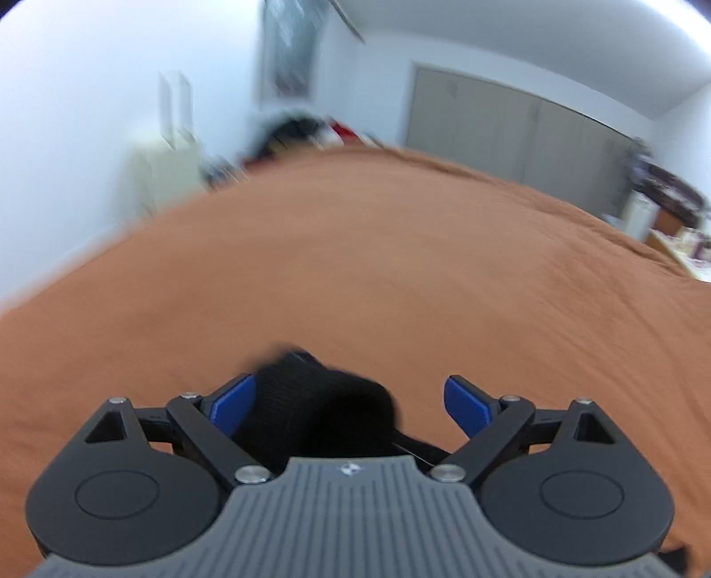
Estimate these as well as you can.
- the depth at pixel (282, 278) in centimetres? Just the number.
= 45.8
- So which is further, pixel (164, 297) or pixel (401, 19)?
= pixel (401, 19)
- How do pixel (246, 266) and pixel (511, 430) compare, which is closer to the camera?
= pixel (511, 430)
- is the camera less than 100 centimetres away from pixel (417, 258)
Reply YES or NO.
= YES
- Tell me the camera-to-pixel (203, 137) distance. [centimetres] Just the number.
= 160.7
